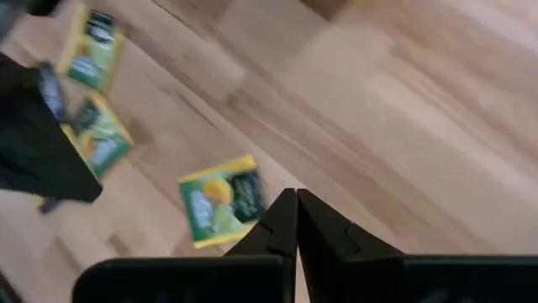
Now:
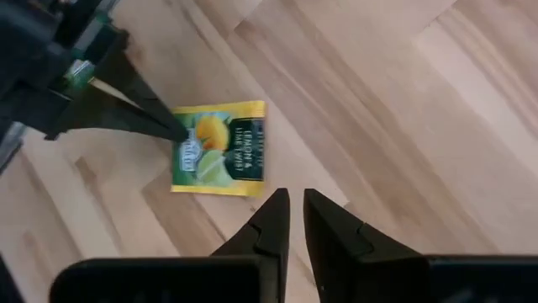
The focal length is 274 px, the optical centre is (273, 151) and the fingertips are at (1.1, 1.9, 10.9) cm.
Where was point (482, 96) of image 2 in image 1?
[430, 116]
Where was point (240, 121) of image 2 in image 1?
[238, 175]
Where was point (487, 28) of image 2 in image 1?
[420, 66]
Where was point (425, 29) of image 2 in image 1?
[374, 76]
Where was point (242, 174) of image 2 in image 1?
[250, 218]
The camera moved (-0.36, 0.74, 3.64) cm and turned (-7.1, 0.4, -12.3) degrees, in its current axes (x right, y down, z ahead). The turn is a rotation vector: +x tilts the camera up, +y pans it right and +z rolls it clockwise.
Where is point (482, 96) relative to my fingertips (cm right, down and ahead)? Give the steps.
Same point in image 1: (430, 116)
Lens distortion: small
Without the rotation = (430, 116) rotated by (7.1, -0.4, 12.3) degrees = (438, 116)
Disparity in x = 438 − 482 = -44 px
Pixels from centre = 438 − 273 = 165 px
Depth = (focal length × move right − pixels from centre × move ahead) / disparity = (274 × (-0.36) − 165 × 3.64) / (-44) = (-98.64 − 600.6) / (-44) = -699.24 / (-44) = 15.9 cm
Right of the camera ≈ 12.3 cm
Down from the camera ≈ -3.2 cm
Offset = (right, down, depth) − fingertips = (12.3, -3.2, 15.9) − (1.1, 1.9, 10.9) = (11.2, -5.1, 5.0) cm
If I closed now, would that point be between the fingertips? no
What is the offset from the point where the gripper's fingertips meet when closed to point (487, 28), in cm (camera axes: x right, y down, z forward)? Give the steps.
Same point in image 1: (420, 66)
Lens distortion: small
Without the rotation = (420, 66) rotated by (7.1, -0.4, 12.3) degrees = (442, 63)
Disparity in x = 442 − 487 = -45 px
Pixels from centre = 442 − 273 = 169 px
Depth = (focal length × move right − pixels from centre × move ahead) / disparity = (274 × (-0.36) − 169 × 3.64) / (-45) = (-98.64 − 615.16) / (-45) = -713.8 / (-45) = 15.9 cm
Right of the camera ≈ 12.6 cm
Down from the camera ≈ -7.3 cm
Offset = (right, down, depth) − fingertips = (12.6, -7.3, 15.9) − (1.1, 1.9, 10.9) = (11.5, -9.2, 5.0) cm
If I closed now, would that point be between the fingertips? no
